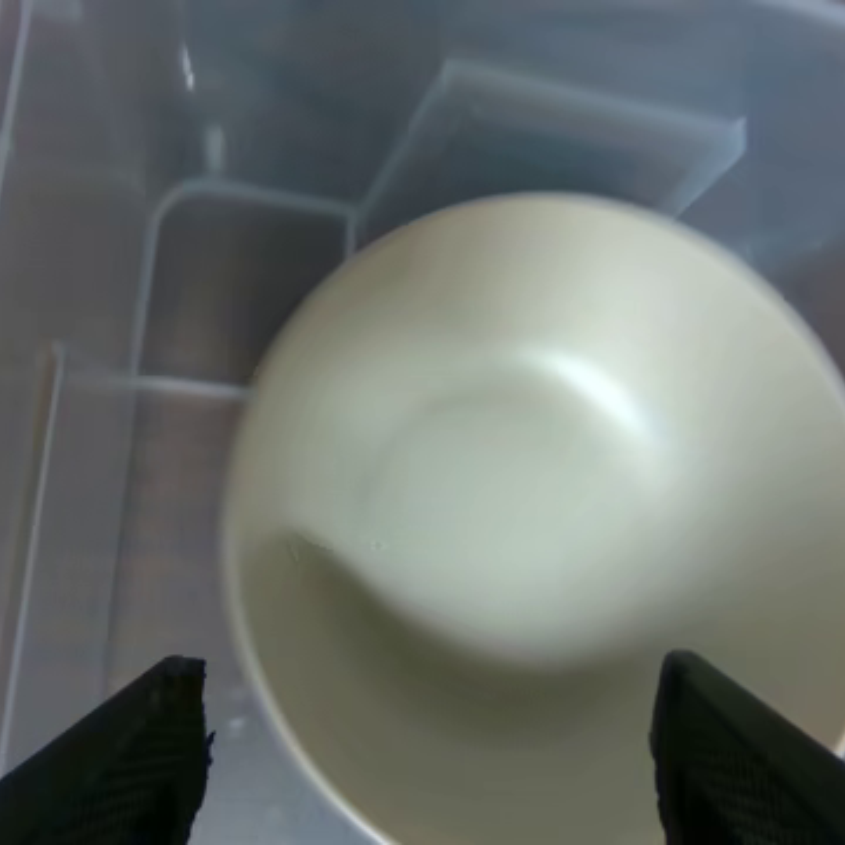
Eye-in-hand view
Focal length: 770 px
the cream bowl at (550,491) left/right of gripper	Right.
the cream bowl at (550,491) observed depth	24.4 cm.
